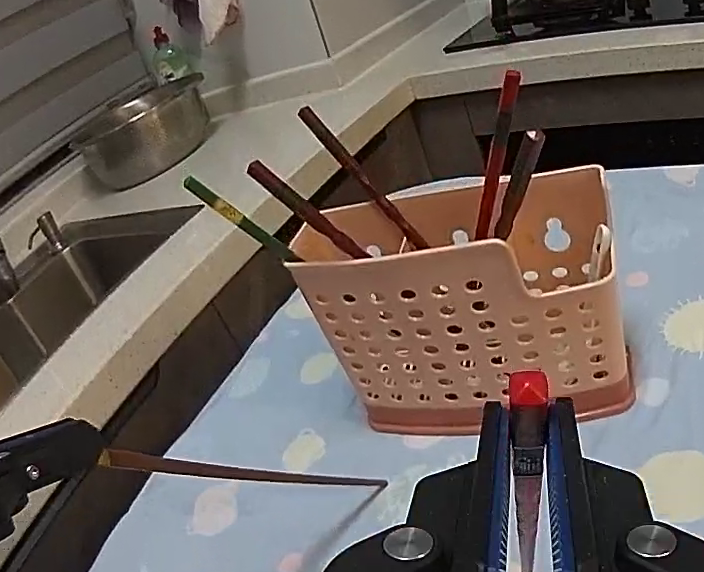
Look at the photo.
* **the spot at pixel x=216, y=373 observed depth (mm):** 671
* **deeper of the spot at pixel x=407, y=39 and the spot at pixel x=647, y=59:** spot at pixel x=407, y=39
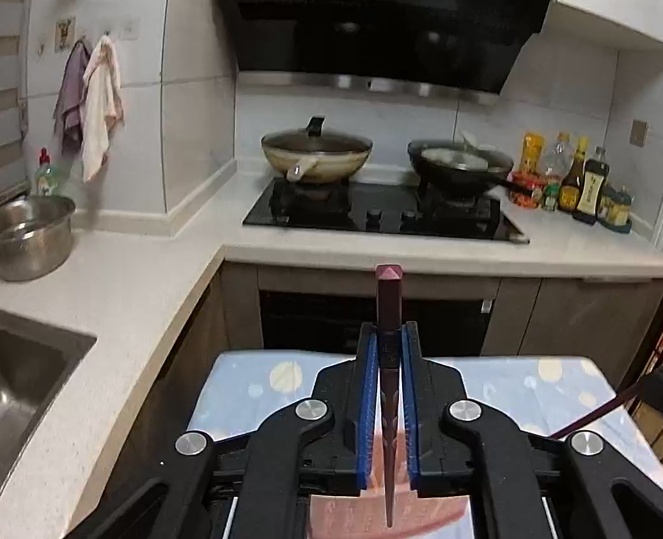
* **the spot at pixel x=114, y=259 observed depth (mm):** 770
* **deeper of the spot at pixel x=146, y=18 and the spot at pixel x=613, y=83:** spot at pixel x=613, y=83
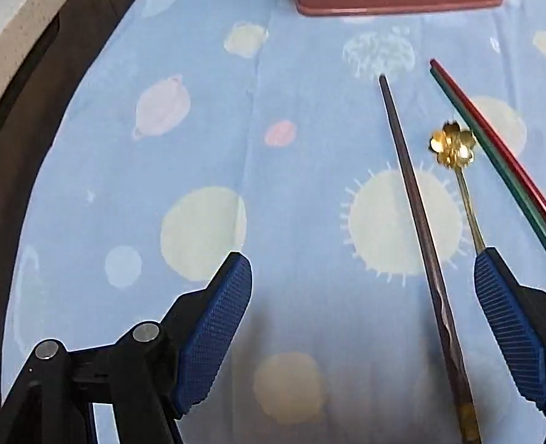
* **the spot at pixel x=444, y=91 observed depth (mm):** 215
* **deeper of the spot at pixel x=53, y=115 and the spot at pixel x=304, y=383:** spot at pixel x=53, y=115
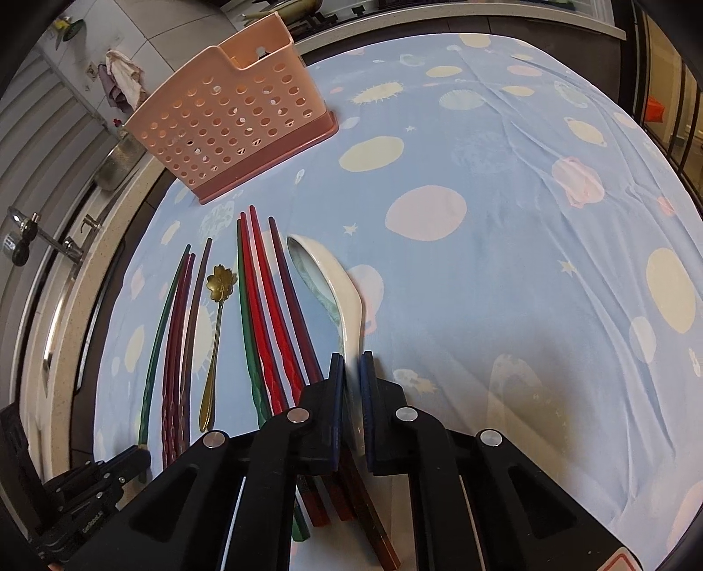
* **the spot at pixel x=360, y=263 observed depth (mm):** 152
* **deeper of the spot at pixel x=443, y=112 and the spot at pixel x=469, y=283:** spot at pixel x=443, y=112
